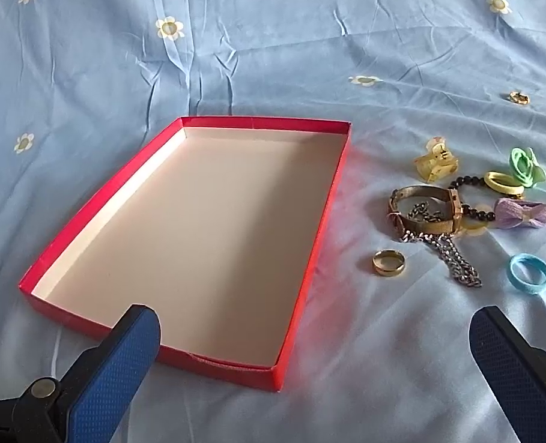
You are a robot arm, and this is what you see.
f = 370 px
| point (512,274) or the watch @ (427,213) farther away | watch @ (427,213) |
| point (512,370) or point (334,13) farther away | point (334,13) |
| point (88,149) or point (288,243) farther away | point (88,149) |
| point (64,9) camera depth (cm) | 50.3 |
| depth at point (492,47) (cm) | 49.8 |
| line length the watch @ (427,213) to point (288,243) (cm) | 11.5 |
